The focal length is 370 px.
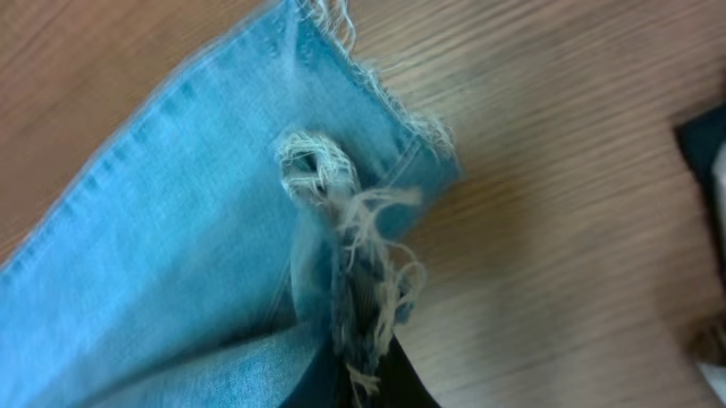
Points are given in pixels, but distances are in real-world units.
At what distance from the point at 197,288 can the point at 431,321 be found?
132 millimetres

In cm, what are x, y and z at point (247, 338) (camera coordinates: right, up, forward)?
(-6.3, -7.7, 20.8)

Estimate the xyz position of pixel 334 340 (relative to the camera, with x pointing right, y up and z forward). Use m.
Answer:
(-0.005, -0.029, 0.077)

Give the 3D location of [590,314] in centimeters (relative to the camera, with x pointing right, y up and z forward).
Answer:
(10.6, -5.2, 16.8)

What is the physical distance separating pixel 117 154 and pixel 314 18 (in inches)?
5.50

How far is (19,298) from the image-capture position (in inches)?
9.71

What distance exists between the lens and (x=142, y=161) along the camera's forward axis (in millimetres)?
210

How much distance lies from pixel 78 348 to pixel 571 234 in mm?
299

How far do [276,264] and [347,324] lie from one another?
0.394ft

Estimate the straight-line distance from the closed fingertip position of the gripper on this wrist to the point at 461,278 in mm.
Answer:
98

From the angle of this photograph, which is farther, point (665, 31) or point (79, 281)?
point (79, 281)

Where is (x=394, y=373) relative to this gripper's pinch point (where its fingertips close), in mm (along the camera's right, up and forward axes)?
(6, 5, -32)

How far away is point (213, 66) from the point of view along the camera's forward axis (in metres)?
0.193

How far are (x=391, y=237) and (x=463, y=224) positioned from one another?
0.035 metres

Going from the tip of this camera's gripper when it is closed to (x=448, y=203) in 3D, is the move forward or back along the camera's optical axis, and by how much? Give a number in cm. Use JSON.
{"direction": "forward", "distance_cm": 8.2}

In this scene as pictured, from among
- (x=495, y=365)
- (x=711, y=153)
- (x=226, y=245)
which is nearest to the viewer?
(x=711, y=153)

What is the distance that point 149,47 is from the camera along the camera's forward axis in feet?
0.665

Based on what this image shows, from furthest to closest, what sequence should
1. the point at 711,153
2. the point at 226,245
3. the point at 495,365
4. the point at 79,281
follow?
the point at 79,281
the point at 226,245
the point at 495,365
the point at 711,153

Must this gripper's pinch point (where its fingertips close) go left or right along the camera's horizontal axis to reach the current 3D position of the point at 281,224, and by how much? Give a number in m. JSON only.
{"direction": "left", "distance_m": 0.041}

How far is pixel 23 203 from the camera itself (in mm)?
237

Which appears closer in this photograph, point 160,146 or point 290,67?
point 290,67

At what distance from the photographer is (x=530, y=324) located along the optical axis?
6.88 inches

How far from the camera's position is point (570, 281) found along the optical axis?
0.552 ft

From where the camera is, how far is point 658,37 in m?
0.149

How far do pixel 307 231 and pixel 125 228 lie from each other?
116 mm

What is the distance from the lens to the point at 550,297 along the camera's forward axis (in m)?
0.171

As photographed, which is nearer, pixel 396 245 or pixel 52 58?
pixel 396 245
